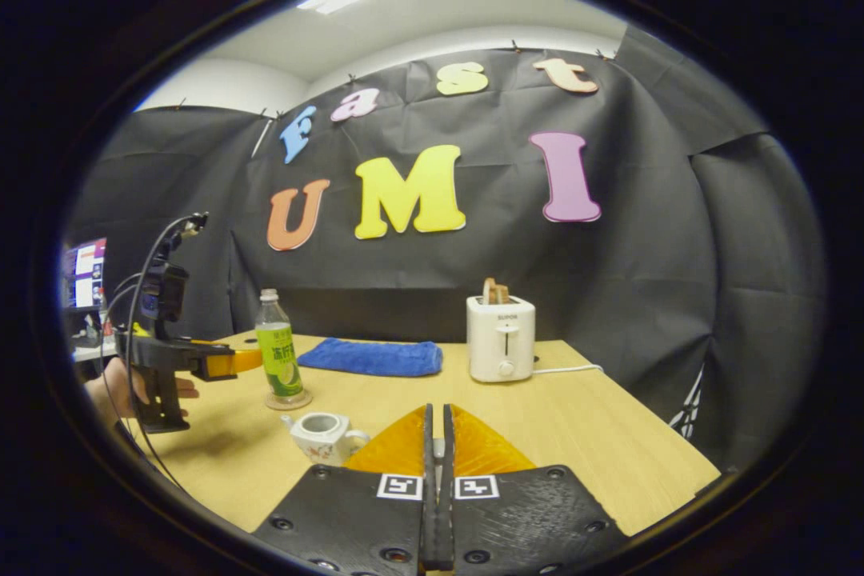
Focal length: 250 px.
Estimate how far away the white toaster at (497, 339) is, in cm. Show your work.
Real size ~ 12.5 cm
Edges: (467, 339), (534, 339)
Size in pixels = 534 - 467 = 67 px
Depth = focal length * real size / size in pixels = 250 * 12.5 / 67 = 46.6 cm
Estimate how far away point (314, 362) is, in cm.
53.3
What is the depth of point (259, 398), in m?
0.337
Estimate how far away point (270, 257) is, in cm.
83.9
